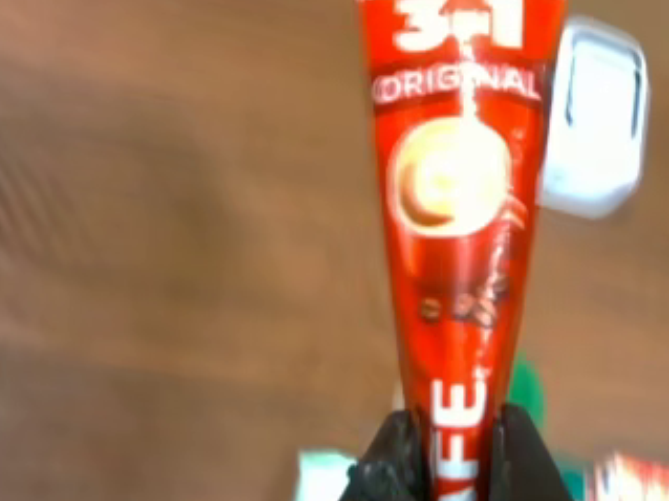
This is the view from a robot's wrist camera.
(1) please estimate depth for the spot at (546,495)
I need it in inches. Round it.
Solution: 3
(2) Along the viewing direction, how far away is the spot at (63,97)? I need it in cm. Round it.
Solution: 48
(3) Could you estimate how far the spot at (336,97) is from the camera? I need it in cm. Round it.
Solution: 54
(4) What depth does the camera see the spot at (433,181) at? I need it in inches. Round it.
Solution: 3
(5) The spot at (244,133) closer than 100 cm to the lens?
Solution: yes
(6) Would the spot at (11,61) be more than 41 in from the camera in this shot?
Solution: no
